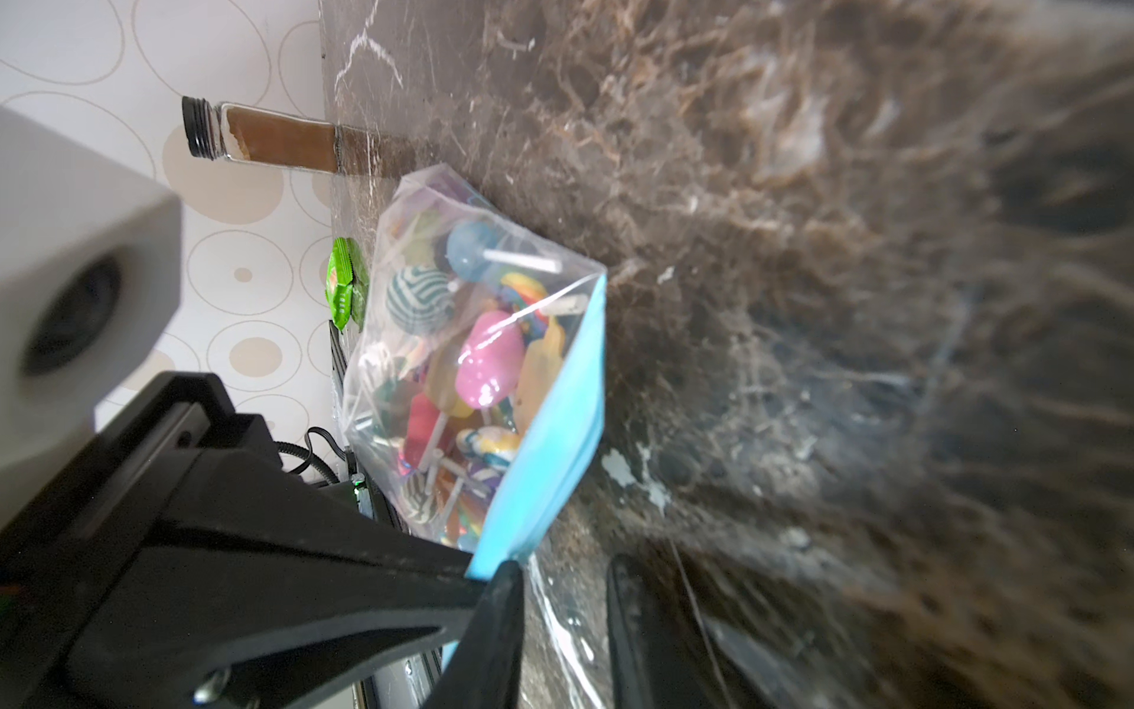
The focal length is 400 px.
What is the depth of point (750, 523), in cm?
6.8
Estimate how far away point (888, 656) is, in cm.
5.4
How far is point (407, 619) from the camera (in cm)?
9.9
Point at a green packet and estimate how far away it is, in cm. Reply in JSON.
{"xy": [340, 274], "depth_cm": 37.7}
